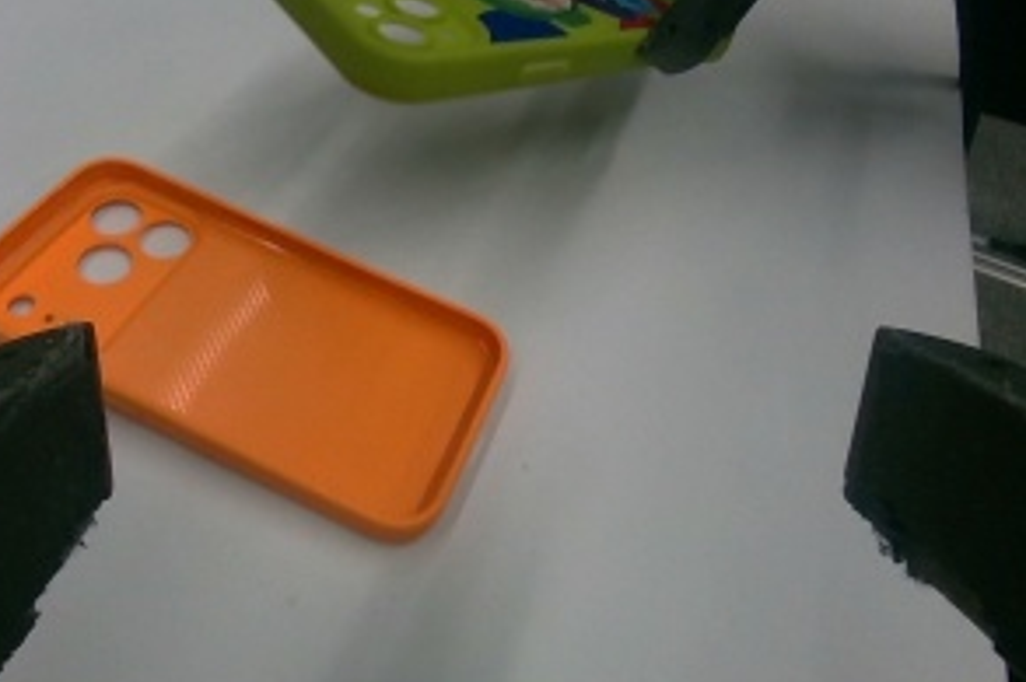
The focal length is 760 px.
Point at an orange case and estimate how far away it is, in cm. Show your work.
Pixel: (281, 358)
Opposite edges: (5, 232), (469, 446)
Size in pixels = sqrt((469 - 5)^2 + (446 - 232)^2) = 511 px
Actual size: about 15.5 cm
Depth = focal length * actual size / size in pixels = 760 * 15.5 / 511 = 23.1 cm
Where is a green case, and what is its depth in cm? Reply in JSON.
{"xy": [449, 12], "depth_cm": 21.8}
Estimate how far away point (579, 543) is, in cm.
20.5
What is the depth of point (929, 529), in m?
0.077
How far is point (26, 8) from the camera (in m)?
0.327
